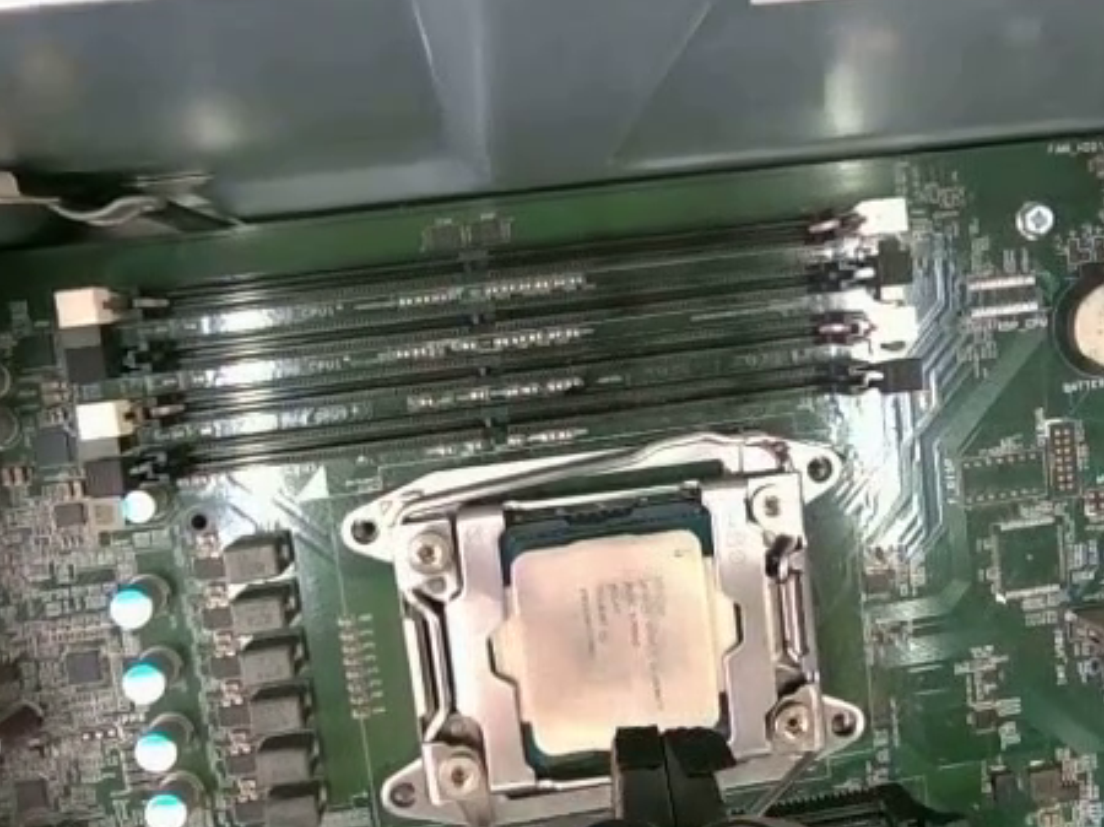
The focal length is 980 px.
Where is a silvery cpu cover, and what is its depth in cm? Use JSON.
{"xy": [776, 590], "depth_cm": 20.0}
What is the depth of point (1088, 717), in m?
0.216
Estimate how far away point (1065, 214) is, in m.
0.207
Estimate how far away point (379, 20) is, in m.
0.092
